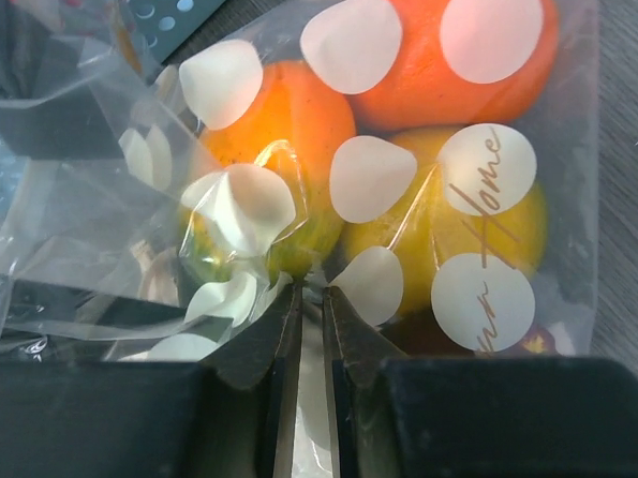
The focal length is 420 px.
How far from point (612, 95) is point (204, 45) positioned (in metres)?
0.21

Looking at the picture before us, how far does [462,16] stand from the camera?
123 millimetres

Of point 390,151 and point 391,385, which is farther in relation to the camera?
point 390,151

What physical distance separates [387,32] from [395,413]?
121 mm

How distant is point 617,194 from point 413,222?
0.10 metres

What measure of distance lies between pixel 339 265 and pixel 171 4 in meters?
0.18

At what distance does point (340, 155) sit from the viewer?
0.13 m

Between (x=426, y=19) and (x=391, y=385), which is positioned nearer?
(x=391, y=385)

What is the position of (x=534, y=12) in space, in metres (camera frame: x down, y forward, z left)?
(-0.066, 0.122, -0.063)

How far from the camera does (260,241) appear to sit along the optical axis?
12.4 cm

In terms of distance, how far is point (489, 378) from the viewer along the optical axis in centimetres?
3.4

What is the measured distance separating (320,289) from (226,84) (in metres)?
0.07

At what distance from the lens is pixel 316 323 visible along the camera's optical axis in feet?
0.45

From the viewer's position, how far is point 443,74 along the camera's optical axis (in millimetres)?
127

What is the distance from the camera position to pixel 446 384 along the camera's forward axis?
3.3cm

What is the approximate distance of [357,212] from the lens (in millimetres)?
131

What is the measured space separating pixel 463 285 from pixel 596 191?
9.3cm

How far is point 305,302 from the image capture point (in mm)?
136

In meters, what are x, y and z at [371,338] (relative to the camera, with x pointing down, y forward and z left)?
(0.022, 0.095, -0.012)

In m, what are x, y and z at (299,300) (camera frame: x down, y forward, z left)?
(0.019, 0.132, 0.006)
